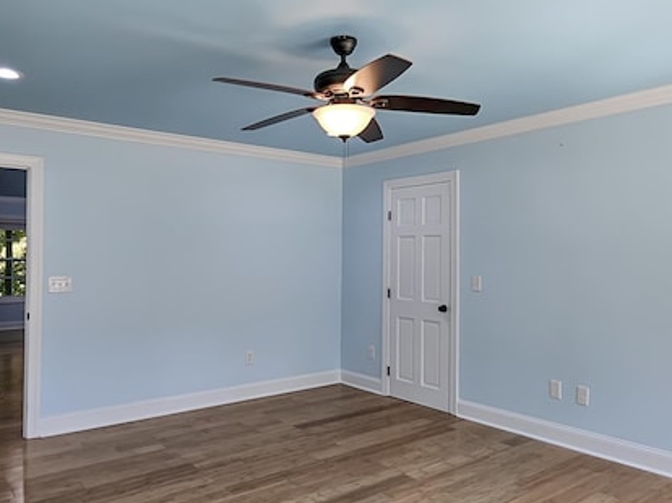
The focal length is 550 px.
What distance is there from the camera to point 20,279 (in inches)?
397

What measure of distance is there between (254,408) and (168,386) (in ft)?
2.58

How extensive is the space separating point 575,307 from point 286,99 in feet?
8.31

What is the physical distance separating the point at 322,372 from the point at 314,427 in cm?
142

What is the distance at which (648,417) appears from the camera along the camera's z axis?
3580 mm

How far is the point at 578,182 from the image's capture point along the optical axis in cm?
398

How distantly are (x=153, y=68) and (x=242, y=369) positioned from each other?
3.11m

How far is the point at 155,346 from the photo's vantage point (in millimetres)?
4861

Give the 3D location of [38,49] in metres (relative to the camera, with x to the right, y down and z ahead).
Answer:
(-1.53, -1.04, 2.89)

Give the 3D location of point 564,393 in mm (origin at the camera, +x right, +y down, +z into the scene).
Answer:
(1683, 1046, 4046)

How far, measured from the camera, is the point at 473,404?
468cm

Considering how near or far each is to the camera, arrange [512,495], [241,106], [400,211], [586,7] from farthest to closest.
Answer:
[400,211] > [241,106] > [512,495] > [586,7]

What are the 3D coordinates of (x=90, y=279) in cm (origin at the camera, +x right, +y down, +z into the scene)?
(-200, 23, 454)

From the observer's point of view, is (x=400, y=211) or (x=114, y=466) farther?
(x=400, y=211)

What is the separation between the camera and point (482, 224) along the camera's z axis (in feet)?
15.2

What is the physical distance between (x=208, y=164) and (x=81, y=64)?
81.4 inches

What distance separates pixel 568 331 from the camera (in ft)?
13.2

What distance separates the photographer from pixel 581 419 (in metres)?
3.94

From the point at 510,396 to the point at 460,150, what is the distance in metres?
2.11

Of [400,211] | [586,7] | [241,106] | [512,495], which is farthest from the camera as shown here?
[400,211]

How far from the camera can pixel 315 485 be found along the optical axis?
11.1ft

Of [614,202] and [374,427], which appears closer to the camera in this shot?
[614,202]

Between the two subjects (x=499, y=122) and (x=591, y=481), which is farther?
(x=499, y=122)
